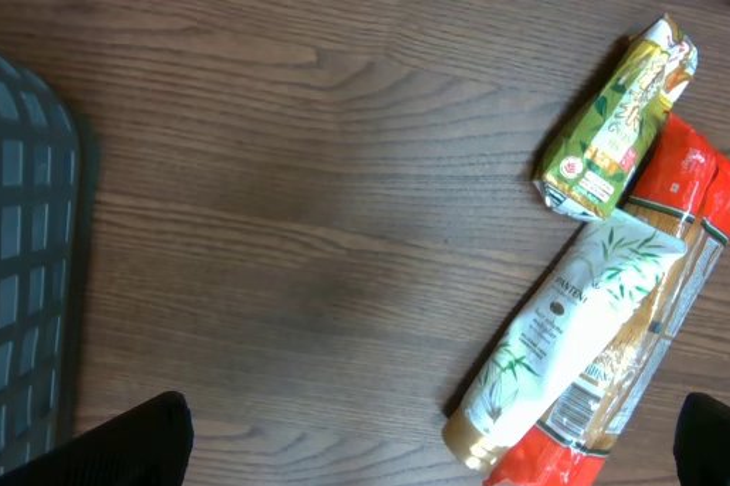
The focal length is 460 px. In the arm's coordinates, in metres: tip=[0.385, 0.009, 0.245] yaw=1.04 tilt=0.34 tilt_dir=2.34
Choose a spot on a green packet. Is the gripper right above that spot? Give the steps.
Green packet: at (601, 143)
Where the gripper would land: (391, 258)
Error right in the image ≈ 0.135 m
Error up in the image ≈ 0.083 m
Image right, in the arm's axes = (cos(yaw), sin(yaw)) = (cos(1.04), sin(1.04)) = (0.506, 0.862)
Image up, in the arm's axes = (-sin(yaw), cos(yaw)) = (-0.862, 0.506)
Move = error right * image right + error up * image up = 0.135 * (0.506, 0.862) + 0.083 * (-0.862, 0.506) = (-0.003, 0.158) m
Target = tip + move = (0.385, 0.009) + (-0.003, 0.158) = (0.382, 0.167) m
Distance to move = sqrt((-0.003)^2 + 0.158^2) = 0.158 m
Lined up (within 0.02 m)? 0.158 >= 0.02, so no
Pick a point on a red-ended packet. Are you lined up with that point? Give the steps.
Red-ended packet: at (696, 186)
Where the gripper would land: (391, 258)
Error right in the image ≈ 0.202 m
Error up in the image ≈ 0.056 m
Image right, in the arm's axes = (cos(yaw), sin(yaw)) = (cos(1.04), sin(1.04)) = (0.506, 0.862)
Image up, in the arm's axes = (-sin(yaw), cos(yaw)) = (-0.862, 0.506)
Move = error right * image right + error up * image up = 0.202 * (0.506, 0.862) + 0.056 * (-0.862, 0.506) = (0.054, 0.202) m
Target = tip + move = (0.385, 0.009) + (0.054, 0.202) = (0.439, 0.211) m
Distance to move = sqrt(0.054^2 + 0.202^2) = 0.209 m
Lined up (within 0.02 m)? 0.209 >= 0.02, so no
